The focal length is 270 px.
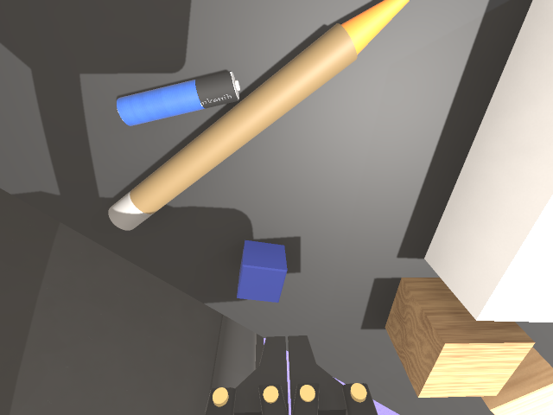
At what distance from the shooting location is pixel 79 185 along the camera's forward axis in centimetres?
12.2

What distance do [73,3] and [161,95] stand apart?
0.133 feet

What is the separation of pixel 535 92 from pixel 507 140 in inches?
0.68

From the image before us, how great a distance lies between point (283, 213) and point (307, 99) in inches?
2.10

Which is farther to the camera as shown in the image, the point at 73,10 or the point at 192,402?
the point at 192,402

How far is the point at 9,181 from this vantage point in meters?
0.12

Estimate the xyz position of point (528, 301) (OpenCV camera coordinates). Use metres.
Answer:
(0.101, 0.037, 0.108)

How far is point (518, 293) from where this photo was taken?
106 mm

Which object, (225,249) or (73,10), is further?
(225,249)

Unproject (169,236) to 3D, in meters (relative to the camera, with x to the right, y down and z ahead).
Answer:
(-0.054, 0.015, 0.137)

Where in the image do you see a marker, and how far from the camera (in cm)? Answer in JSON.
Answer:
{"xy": [254, 113], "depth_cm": 9.8}

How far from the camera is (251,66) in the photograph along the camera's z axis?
10.3 cm

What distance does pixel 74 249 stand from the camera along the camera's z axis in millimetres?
493

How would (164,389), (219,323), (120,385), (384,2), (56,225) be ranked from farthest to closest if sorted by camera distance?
(219,323) > (56,225) > (164,389) > (120,385) > (384,2)

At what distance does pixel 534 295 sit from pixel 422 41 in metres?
0.11

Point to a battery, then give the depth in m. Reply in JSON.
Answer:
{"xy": [179, 98], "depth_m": 0.098}

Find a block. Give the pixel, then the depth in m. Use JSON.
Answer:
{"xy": [262, 271], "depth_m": 0.123}

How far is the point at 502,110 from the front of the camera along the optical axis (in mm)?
106

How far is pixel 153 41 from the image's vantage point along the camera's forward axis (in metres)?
0.10

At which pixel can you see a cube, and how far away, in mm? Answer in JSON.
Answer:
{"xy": [451, 342], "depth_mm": 119}

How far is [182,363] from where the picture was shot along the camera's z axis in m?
0.49
